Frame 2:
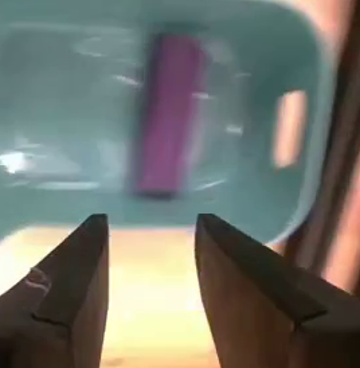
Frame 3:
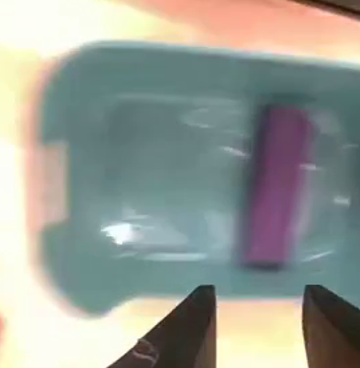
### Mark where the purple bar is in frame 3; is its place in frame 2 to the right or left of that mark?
Left

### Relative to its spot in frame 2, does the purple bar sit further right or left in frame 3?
Right

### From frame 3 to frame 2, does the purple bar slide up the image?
Yes

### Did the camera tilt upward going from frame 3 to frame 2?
No

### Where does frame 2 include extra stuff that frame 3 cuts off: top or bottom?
Bottom

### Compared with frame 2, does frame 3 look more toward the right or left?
Left

